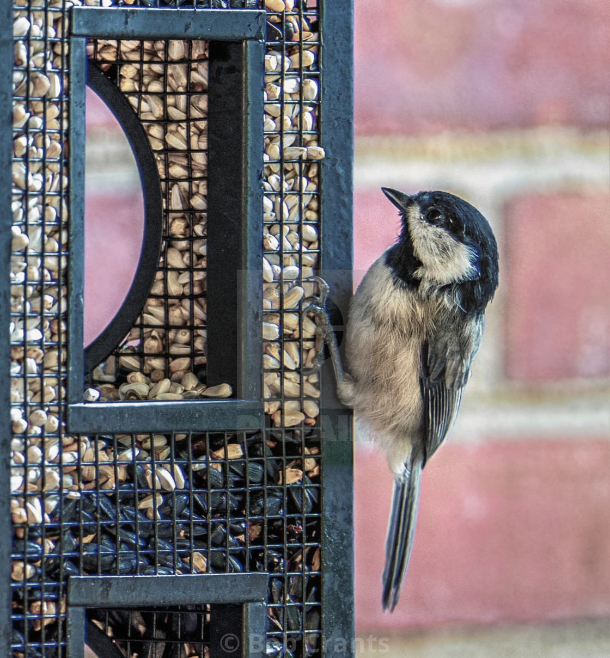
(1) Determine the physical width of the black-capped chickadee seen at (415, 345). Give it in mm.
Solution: 44 mm
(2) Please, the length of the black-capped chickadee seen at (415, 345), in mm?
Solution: 117 mm
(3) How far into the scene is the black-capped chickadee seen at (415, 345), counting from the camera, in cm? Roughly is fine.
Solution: 40 cm
